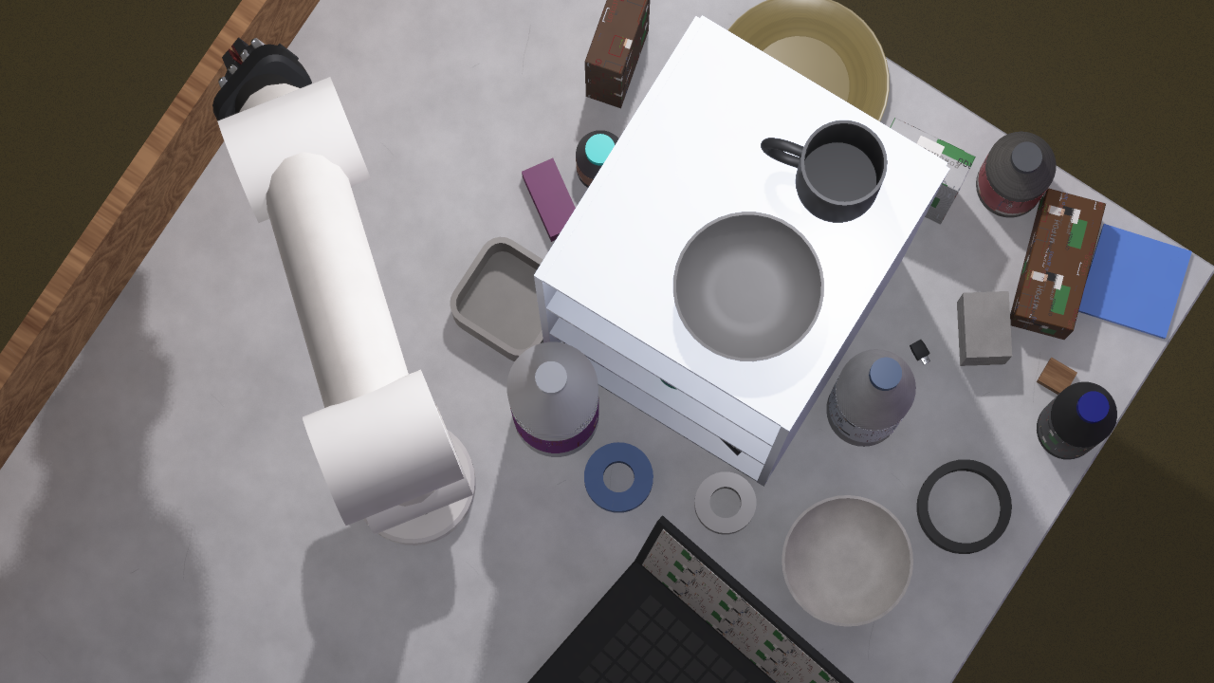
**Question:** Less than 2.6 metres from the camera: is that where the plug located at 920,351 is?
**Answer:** No

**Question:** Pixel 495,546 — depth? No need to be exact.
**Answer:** About 3.6 metres

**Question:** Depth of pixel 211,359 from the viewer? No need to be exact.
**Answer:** About 3.6 metres

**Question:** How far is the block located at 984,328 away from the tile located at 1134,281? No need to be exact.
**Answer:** About 0.2 metres

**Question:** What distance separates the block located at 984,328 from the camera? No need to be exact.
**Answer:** About 3.5 metres

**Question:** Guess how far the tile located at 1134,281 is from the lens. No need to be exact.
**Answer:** About 3.6 metres

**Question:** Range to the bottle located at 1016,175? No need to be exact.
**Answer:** About 3.5 metres

